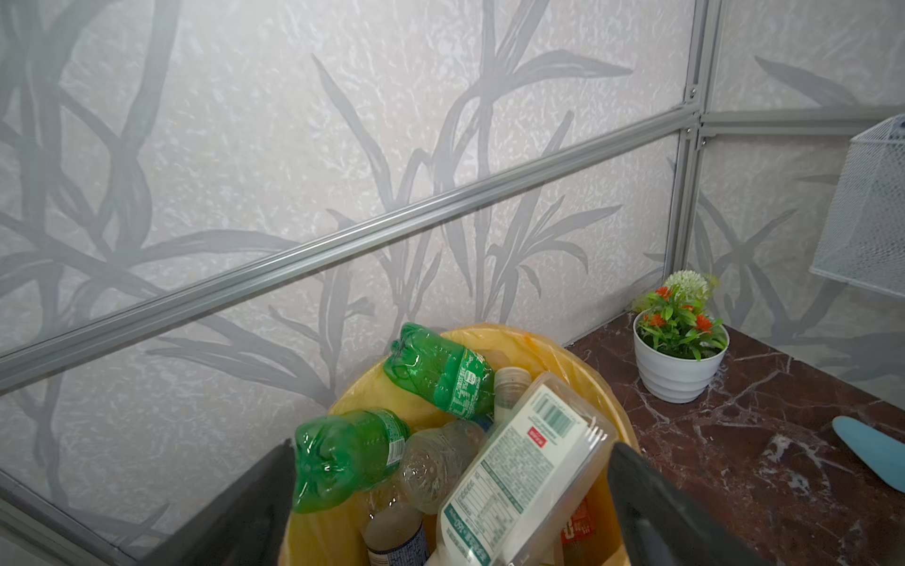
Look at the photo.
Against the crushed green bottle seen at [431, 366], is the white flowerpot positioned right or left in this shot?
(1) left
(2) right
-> 2
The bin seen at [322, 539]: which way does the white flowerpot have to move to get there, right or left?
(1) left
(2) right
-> 1
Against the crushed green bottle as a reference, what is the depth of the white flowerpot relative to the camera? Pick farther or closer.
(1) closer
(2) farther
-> 2
